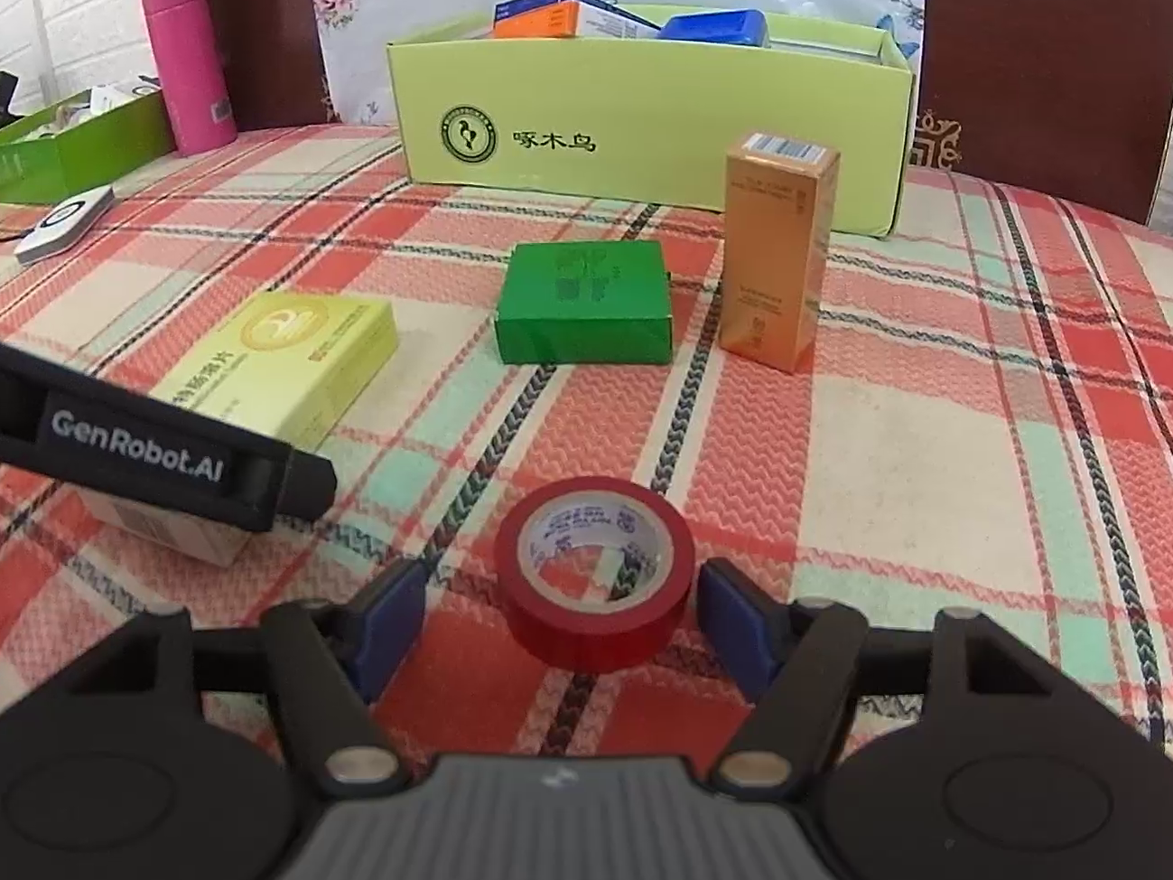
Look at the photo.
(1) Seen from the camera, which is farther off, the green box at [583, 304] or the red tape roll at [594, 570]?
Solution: The green box.
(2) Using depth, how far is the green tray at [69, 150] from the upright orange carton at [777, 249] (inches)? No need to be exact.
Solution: 23 inches.
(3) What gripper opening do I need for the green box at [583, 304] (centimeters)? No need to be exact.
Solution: 6 centimeters.
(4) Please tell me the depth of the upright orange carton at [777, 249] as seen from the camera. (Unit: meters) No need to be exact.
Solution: 0.20 meters.
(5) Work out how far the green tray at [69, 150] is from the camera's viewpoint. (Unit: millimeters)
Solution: 447 millimeters.
